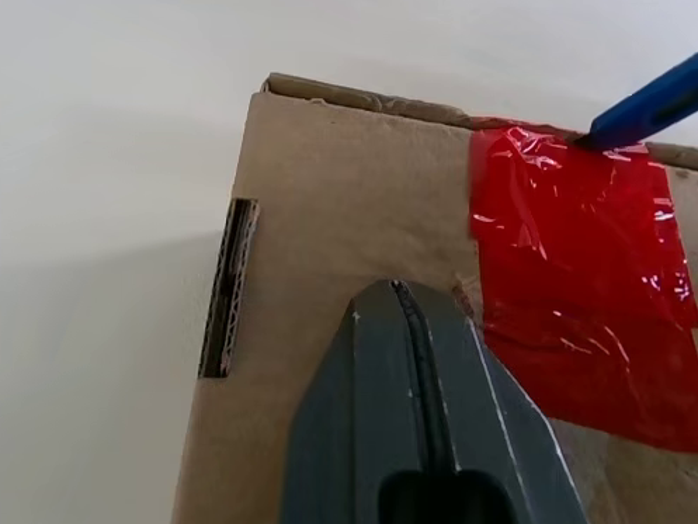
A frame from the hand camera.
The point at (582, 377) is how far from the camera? approximately 9.9cm
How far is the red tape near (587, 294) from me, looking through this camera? approximately 10.6cm
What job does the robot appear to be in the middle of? Possibly opening a taped box
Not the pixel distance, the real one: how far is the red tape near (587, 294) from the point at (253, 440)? approximately 6.8cm
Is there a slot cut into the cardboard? Yes, there is a narrow slot near its left edge.
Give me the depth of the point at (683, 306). approximately 10.9cm
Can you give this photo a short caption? Gripper above a cardboard box with red tape
